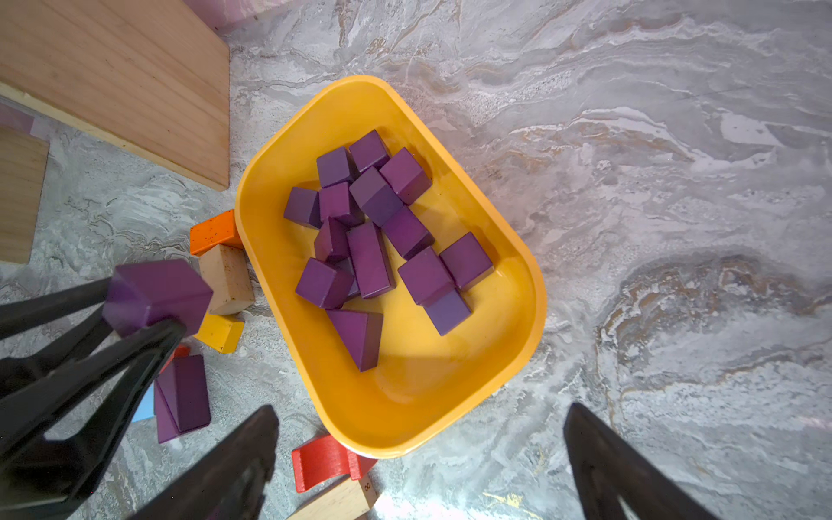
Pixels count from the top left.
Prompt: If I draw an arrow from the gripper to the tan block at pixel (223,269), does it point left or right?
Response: Left.

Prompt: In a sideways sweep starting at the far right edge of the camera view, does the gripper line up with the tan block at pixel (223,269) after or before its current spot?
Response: After.

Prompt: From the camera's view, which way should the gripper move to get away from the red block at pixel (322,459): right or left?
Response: Right.

